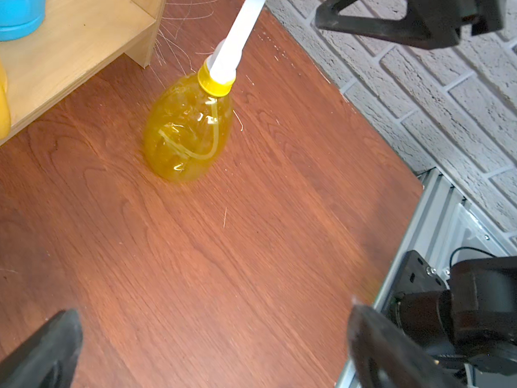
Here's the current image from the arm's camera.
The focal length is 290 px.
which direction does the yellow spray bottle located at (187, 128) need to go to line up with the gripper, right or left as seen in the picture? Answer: right
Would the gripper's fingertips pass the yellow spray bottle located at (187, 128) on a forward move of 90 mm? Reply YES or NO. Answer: NO
